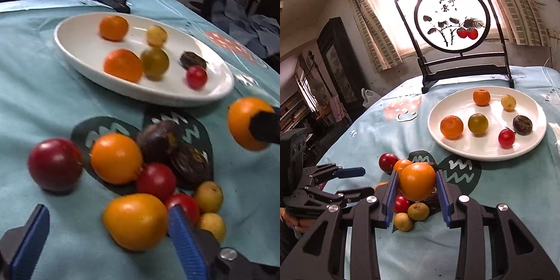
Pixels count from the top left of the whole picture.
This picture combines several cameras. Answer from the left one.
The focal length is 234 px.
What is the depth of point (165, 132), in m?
0.17
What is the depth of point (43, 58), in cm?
28.4
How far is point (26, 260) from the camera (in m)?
0.08
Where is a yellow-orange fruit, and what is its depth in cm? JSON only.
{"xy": [135, 222], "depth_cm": 13.1}
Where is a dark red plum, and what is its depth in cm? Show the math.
Location: (55, 165)
Endpoints: (27, 159), (82, 171)
Span in pixels = sqrt((82 - 27)^2 + (171 - 159)^2) = 56 px
Actual span: about 3.9 cm
Depth = focal length * actual span / span in pixels = 234 * 3.9 / 56 = 16.3 cm
